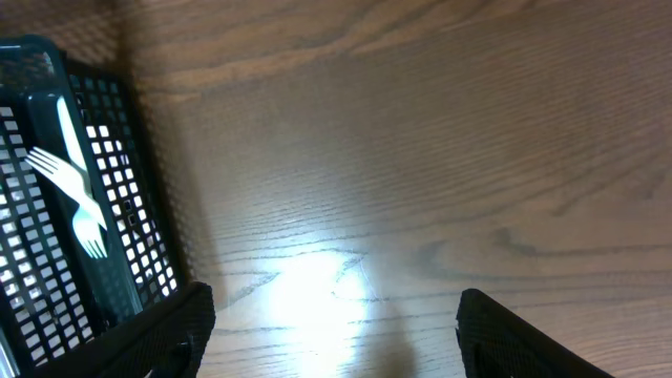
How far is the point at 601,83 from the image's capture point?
0.28m

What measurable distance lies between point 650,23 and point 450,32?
0.15 meters

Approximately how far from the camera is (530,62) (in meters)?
0.28

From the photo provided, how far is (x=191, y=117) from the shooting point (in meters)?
0.31

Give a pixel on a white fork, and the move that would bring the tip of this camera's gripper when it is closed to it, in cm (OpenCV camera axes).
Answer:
(70,181), offset (-24.3, -4.1, 21.9)

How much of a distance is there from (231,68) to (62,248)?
24.0cm

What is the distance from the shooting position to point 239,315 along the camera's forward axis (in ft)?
1.15

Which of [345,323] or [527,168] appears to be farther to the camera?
[345,323]

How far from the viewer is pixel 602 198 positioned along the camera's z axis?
0.980 feet

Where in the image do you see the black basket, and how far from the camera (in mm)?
(43, 273), 308 mm

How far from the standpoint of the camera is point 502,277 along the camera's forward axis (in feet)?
1.05

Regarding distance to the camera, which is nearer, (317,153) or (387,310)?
(317,153)

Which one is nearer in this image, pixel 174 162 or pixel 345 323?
pixel 174 162

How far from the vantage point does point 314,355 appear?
35.4 centimetres

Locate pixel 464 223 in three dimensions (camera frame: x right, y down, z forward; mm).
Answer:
(121, 33, 313)

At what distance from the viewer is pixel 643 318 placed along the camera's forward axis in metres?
0.32

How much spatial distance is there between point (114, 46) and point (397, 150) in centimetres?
27.0

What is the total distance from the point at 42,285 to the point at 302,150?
0.27m

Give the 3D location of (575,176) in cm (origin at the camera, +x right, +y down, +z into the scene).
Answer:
(21.3, -0.9, 29.7)
